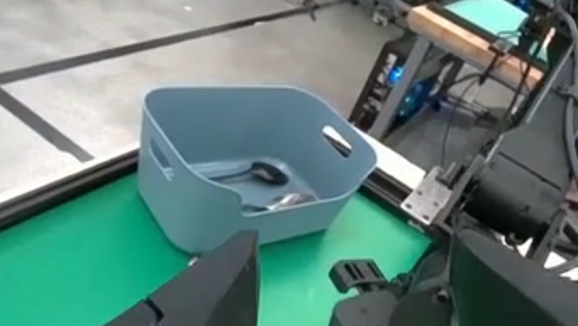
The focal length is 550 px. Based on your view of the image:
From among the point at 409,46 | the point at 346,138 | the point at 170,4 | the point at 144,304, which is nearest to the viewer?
the point at 144,304

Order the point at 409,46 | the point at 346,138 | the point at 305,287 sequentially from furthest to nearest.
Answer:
the point at 409,46
the point at 346,138
the point at 305,287

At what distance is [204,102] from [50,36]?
2.126 metres

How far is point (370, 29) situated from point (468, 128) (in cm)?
154.7

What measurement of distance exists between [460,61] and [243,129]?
256.3cm

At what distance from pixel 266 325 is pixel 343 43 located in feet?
11.059

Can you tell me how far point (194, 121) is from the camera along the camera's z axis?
68.5 cm

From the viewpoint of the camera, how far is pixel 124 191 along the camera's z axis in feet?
2.121

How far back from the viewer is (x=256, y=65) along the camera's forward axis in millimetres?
3013

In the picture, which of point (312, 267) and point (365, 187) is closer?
point (312, 267)

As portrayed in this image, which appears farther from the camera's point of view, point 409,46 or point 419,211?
point 409,46

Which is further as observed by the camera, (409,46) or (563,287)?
(409,46)

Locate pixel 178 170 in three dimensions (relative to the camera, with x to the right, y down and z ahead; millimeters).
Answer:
(-109, 8, 549)

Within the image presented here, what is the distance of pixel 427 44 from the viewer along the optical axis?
200.2 centimetres

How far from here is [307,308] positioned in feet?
1.971

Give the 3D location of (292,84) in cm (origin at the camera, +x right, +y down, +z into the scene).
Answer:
(2.2, -42.9, 299.2)

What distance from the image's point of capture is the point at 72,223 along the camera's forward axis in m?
0.578

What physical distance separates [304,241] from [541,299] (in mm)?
623

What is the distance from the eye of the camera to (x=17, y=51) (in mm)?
2319

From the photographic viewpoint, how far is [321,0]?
4408 mm

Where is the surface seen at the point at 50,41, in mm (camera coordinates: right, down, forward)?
(-1067, -543, 2476)

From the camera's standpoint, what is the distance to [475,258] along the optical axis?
92 millimetres

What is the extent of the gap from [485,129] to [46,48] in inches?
88.68
